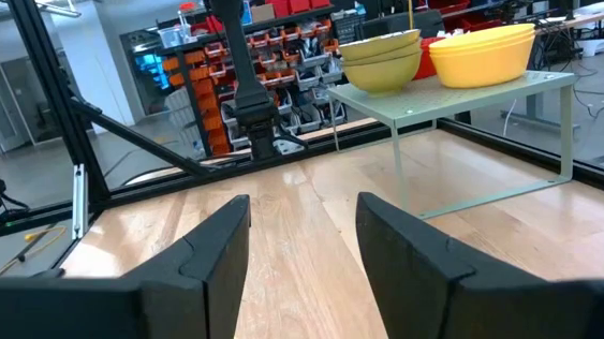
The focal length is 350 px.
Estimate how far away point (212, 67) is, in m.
2.545
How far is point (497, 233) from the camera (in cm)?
37.3
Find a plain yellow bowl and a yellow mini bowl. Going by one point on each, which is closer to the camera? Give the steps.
Plain yellow bowl: at (378, 77), depth ~ 48.6 cm
Yellow mini bowl: at (492, 34), depth ~ 40.1 cm
Compare the depths: 40.1 < 48.6
Closer to the camera: yellow mini bowl
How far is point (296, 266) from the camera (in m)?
0.403
